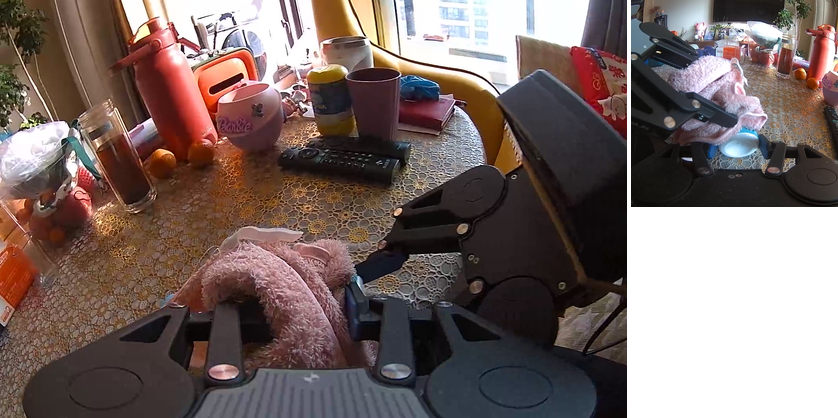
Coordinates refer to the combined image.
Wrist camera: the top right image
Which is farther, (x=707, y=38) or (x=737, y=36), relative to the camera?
(x=707, y=38)

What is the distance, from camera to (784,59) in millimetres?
399

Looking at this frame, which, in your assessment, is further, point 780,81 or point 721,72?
point 780,81

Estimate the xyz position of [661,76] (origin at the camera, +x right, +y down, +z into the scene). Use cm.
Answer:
(-30.8, -11.6, 42.2)

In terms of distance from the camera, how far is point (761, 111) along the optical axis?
0.127 m

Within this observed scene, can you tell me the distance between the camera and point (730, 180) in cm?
4.9

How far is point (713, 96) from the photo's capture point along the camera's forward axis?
11.1cm

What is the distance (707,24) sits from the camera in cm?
183.5

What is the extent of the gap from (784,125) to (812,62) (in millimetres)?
342

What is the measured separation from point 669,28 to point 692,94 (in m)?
3.031

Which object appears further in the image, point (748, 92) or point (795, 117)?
point (748, 92)

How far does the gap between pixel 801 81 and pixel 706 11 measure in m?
2.232

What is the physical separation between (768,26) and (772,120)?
0.479 metres

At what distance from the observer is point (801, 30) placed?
132.0 cm

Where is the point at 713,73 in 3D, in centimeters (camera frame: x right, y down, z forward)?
(-2.1, -2.9, 11.1)

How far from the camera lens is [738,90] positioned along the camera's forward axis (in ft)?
0.383

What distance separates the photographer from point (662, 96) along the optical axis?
0.069 m
